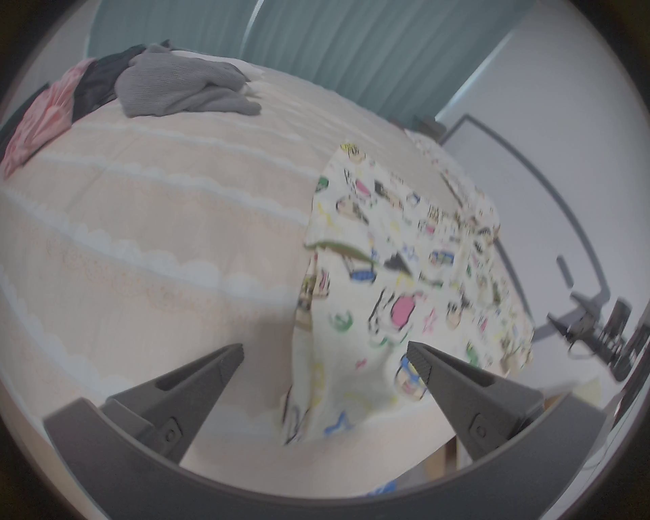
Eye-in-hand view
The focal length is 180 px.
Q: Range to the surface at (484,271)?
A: 32.5 cm
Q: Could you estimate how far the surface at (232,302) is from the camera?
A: 9.7 cm
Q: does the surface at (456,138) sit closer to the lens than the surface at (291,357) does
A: no
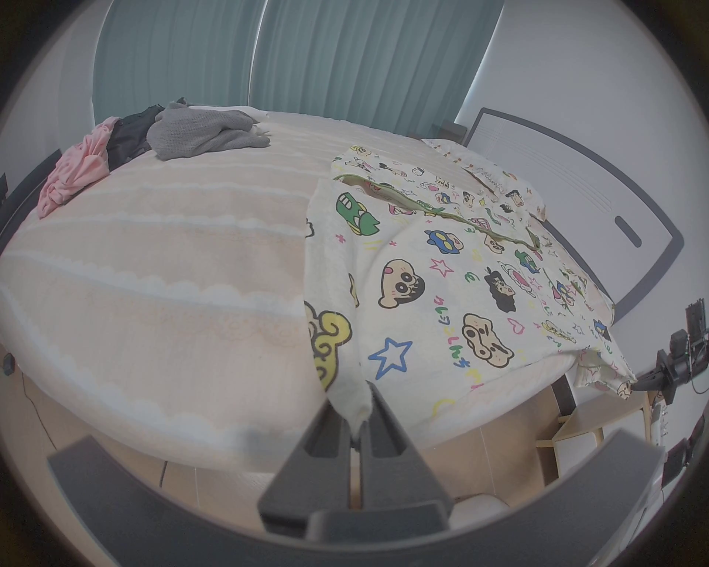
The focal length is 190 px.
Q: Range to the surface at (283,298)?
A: 11.5 cm
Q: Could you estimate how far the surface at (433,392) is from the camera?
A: 9.1 cm
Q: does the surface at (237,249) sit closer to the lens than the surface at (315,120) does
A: yes
